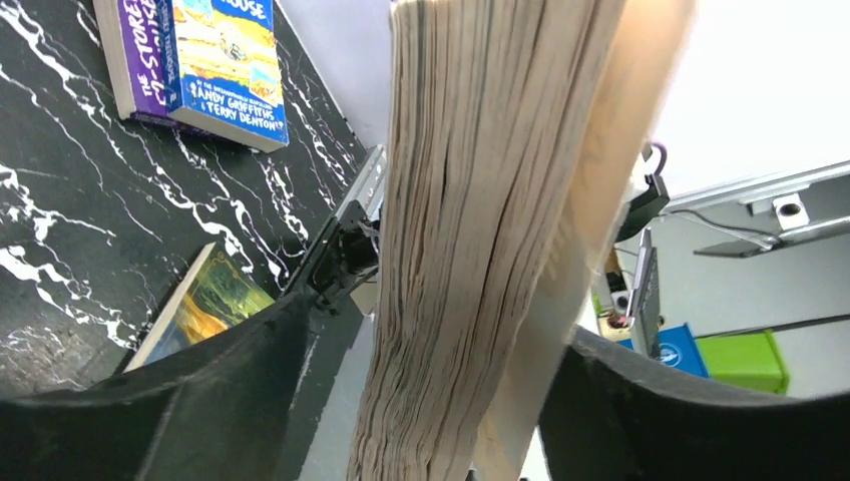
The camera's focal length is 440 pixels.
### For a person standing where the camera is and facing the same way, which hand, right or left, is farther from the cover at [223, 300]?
right

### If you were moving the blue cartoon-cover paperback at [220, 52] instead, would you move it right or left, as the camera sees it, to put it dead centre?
right

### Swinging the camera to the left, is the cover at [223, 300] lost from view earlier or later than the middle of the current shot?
later

